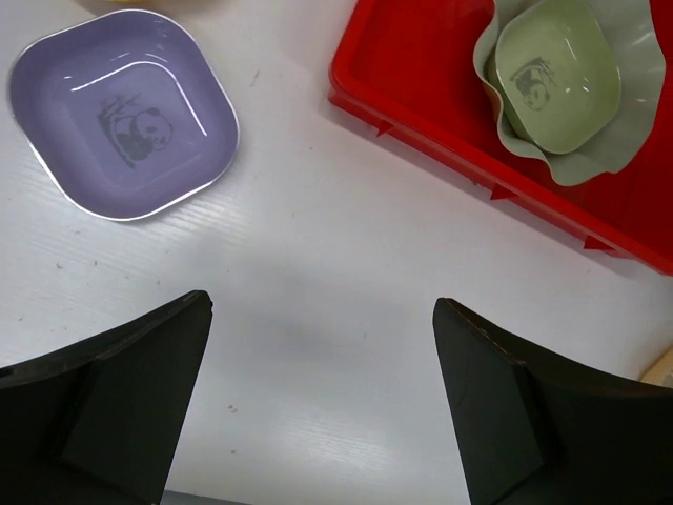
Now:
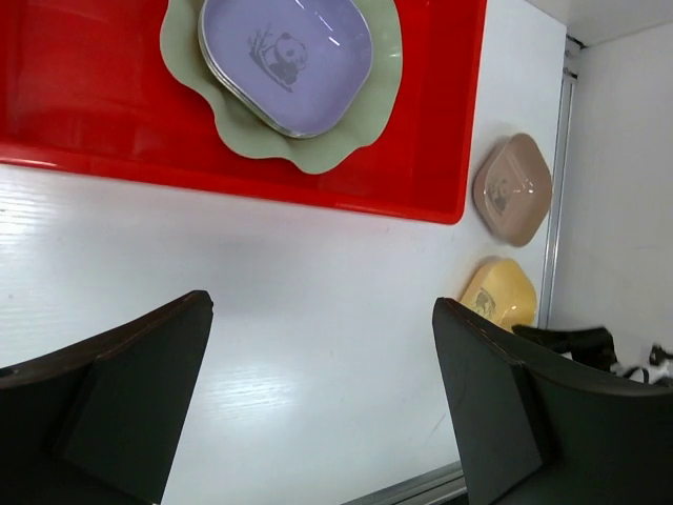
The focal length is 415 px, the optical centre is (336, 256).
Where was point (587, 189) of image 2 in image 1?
out of view
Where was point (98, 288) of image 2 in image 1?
[350, 231]
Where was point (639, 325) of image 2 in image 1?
out of view
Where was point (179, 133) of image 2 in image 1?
[445, 127]
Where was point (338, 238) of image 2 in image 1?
[543, 261]
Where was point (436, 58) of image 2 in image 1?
out of view
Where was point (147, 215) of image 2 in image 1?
[403, 185]
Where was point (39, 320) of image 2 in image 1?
[304, 240]
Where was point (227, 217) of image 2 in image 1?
[459, 208]
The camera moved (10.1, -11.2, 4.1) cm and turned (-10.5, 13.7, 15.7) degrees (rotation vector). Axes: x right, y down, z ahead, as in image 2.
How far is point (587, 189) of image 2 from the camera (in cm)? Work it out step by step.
Match in image 1: out of view, so can't triangulate
Estimated depth ≈ 74.2 cm
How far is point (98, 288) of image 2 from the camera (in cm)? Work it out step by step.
Match in image 1: (350, 231)
Lens distortion: small
With the camera's turn undone = (350, 231) rotated by (10.5, -13.7, -15.7) degrees = (231, 163)
Disparity in x = 231 - 98 = 133 px
Pixels from centre = 231 - 336 = -105 px
Depth = (focal length × move right - pixels from centre × move ahead) / disparity = (415 × 10.1 - (-105) × 4.1) / 133 = (4191.5 - (-430.5)) / 133 = 4622 / 133 = 34.8 cm
